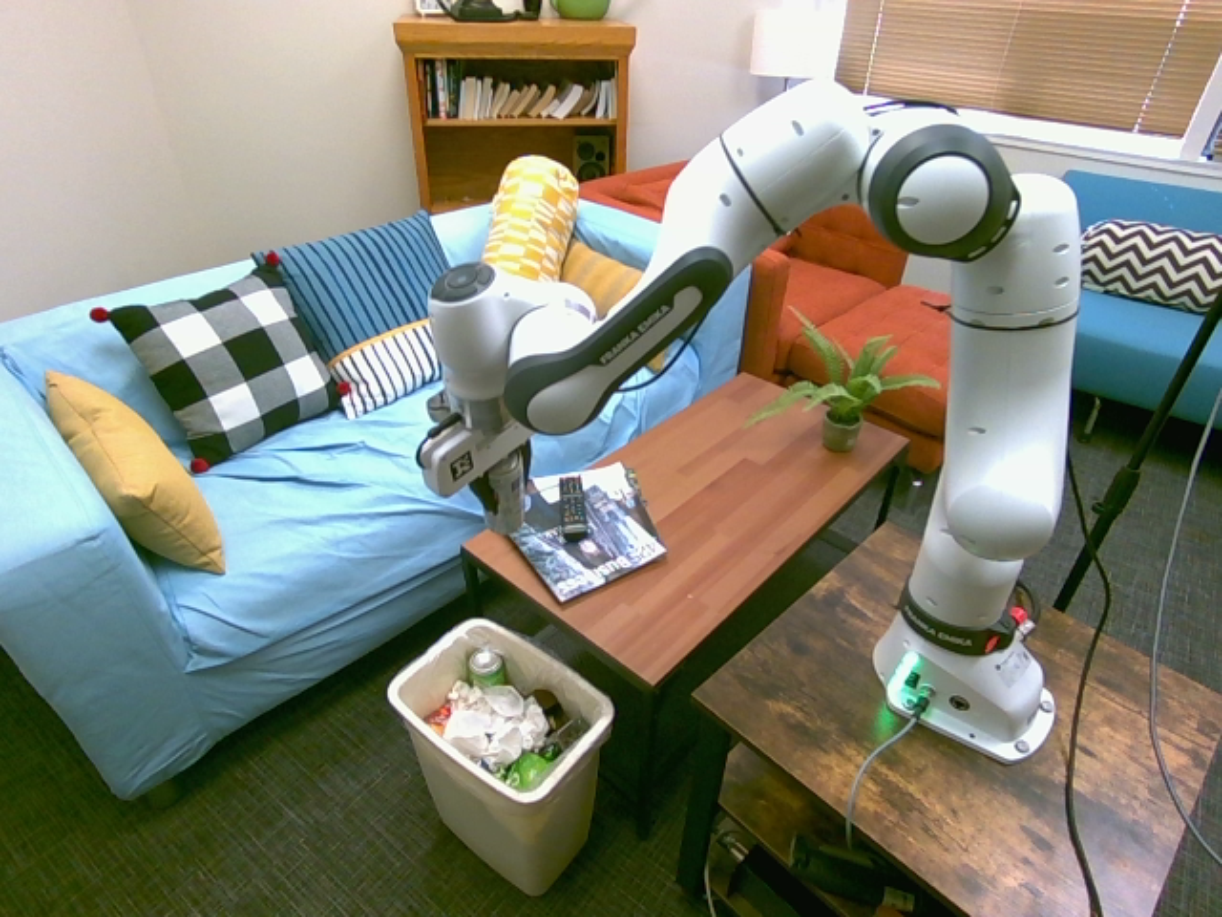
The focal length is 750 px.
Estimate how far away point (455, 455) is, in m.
0.878
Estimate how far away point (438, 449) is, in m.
0.856
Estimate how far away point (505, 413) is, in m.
0.863
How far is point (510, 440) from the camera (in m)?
0.940
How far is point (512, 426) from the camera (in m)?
0.930
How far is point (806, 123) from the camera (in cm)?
63.9
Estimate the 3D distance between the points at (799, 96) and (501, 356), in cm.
37.9
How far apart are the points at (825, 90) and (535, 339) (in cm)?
34.3
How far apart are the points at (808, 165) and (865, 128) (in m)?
0.062
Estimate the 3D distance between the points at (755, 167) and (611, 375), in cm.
22.6
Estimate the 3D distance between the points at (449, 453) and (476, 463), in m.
0.053
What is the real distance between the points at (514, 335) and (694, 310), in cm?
20.1
